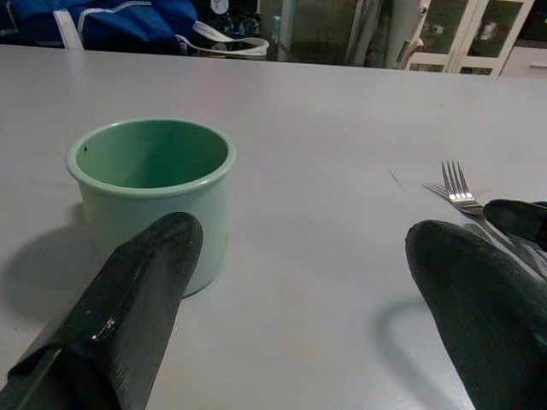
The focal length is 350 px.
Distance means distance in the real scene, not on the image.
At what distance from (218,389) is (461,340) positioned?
125 mm

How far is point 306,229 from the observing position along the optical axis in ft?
0.887

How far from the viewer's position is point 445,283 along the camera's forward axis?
84mm

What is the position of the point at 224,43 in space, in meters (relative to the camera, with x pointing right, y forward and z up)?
(-0.120, 0.762, 0.358)

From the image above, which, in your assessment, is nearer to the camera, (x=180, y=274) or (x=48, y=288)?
(x=180, y=274)

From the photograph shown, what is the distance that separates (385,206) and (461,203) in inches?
2.97

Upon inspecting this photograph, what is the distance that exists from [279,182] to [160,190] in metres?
0.175

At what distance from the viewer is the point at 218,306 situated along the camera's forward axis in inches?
8.05

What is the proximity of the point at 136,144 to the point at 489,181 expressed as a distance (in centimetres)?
34.1

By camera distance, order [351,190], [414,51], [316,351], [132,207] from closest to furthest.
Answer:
[132,207], [316,351], [351,190], [414,51]

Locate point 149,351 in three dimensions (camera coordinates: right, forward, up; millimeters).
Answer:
(-26, 71, -29)

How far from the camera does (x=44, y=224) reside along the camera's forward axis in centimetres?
24.3

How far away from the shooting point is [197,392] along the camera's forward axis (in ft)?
0.535

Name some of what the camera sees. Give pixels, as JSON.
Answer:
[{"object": "cup", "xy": [153, 184]}]

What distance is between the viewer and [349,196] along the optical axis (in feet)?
1.037

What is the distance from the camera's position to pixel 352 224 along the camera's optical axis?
0.925ft

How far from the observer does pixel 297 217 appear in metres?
0.282

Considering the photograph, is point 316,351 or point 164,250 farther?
point 316,351
